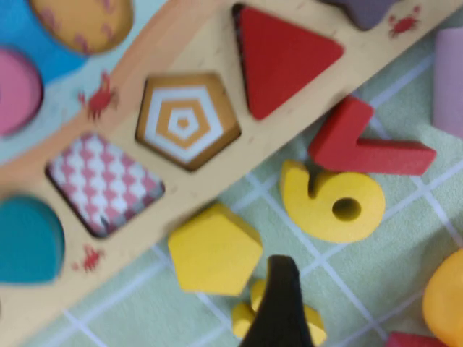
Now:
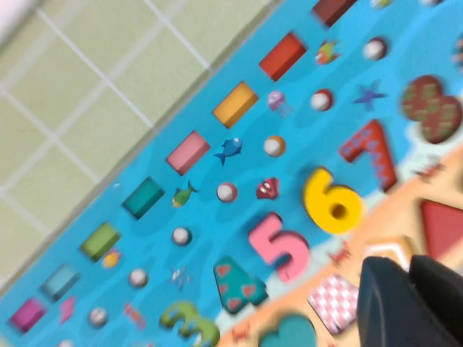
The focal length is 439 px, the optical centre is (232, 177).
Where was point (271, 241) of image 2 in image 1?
out of view
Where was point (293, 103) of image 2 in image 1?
out of view
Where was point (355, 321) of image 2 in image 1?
[137, 215]
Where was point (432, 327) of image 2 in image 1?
on the gripper
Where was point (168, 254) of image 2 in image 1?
out of view
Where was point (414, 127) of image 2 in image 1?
out of view
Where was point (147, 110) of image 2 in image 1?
out of view
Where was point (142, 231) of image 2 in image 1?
out of view
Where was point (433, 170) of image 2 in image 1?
out of view
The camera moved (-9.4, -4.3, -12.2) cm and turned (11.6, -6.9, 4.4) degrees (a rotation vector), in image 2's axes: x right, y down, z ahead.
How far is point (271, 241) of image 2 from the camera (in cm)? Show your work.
Same point in image 1: out of view, so can't triangulate
Estimated depth ≈ 28.8 cm
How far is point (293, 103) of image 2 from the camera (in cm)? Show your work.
Same point in image 1: out of view, so can't triangulate
Estimated depth ≈ 27.9 cm
